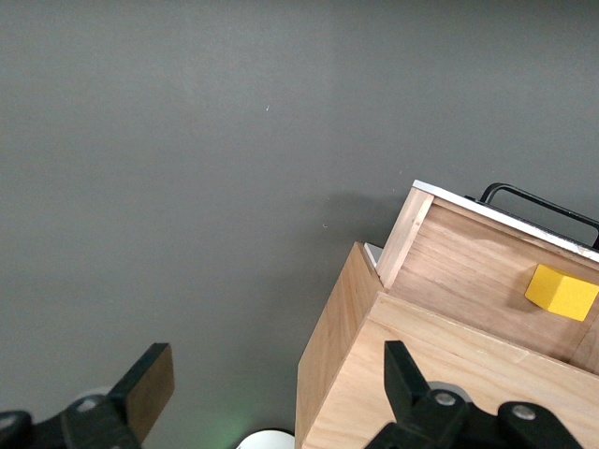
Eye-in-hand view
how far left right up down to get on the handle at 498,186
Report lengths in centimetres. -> 24.3 centimetres right, 8.9 centimetres up
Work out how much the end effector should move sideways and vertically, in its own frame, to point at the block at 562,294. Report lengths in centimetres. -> 32.8 centimetres right, 4.2 centimetres down
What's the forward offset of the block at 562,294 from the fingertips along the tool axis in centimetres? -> approx. 27.2 centimetres
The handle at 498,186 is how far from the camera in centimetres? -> approx. 42.9 centimetres
